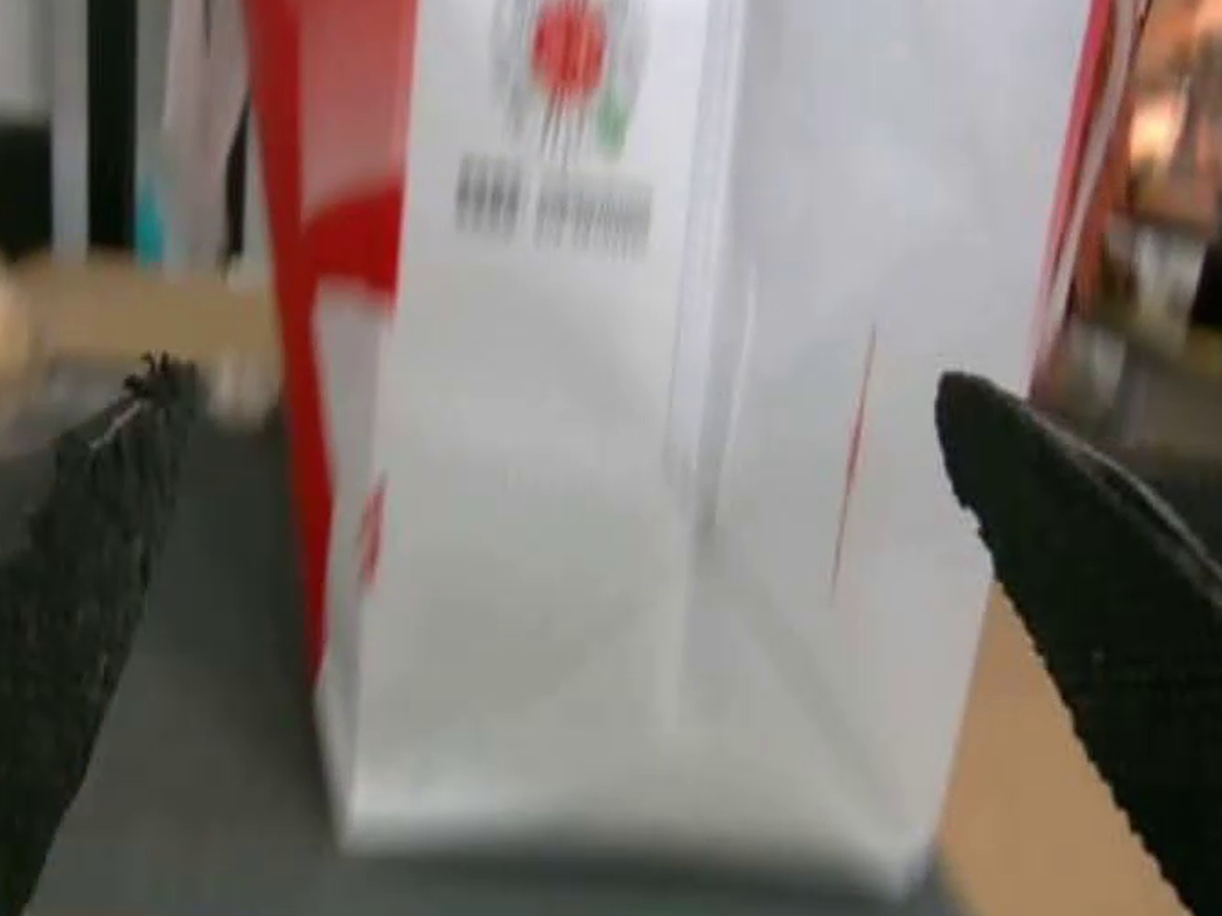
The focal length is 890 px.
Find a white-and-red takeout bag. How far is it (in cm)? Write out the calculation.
Position in the image: (696, 337)
Opposite edges: (279, 316), (1049, 316)
Apparent span = 1049 - 279 = 770 px
Real span ≈ 25.3 cm
Distance from the camera = focal length · real span / apparent span = 890 · 25.3 / 770 = 29.2 cm
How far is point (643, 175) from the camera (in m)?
0.27
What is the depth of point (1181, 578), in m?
0.08
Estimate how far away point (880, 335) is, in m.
0.27
